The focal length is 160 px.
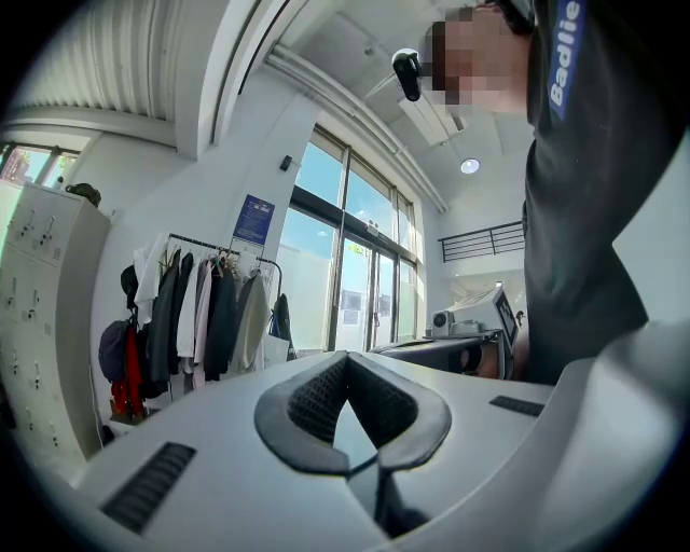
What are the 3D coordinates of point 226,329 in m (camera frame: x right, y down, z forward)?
(-0.694, 0.323, 0.787)

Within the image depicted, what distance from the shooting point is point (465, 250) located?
4.221 metres

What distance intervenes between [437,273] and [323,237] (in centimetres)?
356.4

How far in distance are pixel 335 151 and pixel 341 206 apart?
148.7 cm

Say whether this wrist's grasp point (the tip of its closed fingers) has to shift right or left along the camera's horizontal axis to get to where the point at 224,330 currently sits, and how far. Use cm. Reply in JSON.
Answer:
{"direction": "left", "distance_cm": 70.9}

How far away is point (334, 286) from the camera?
233.6 cm

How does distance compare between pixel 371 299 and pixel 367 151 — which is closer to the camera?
pixel 371 299

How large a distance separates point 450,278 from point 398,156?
373.1cm

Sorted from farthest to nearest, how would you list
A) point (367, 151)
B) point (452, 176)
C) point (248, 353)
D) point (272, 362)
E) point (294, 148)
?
point (452, 176) > point (367, 151) > point (294, 148) > point (272, 362) > point (248, 353)

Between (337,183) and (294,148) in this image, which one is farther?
(337,183)

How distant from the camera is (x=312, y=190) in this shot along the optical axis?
2358 mm

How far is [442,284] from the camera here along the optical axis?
4.489 meters

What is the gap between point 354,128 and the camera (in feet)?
9.578

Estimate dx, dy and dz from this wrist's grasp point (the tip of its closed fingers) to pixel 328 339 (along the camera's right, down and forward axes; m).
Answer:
(-0.265, 0.854, 2.036)

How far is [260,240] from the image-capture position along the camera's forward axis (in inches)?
55.16

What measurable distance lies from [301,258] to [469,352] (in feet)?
7.109

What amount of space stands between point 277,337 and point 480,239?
5385 millimetres

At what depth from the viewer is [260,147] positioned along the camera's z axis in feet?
4.788

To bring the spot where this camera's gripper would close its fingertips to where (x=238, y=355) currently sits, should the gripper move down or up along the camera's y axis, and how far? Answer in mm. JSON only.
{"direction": "down", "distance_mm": 412}

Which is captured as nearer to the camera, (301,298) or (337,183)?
(301,298)

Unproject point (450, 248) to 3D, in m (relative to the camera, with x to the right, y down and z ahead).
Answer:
(3.278, -0.805, 4.616)

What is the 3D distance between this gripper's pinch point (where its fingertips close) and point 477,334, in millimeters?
120

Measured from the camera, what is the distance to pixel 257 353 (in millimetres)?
894

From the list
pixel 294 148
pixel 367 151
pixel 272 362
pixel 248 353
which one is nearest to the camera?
pixel 248 353

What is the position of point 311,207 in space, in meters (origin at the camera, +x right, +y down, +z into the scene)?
(-0.518, -0.960, 2.218)

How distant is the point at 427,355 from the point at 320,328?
87.90 inches

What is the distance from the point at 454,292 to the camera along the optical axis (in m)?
5.024
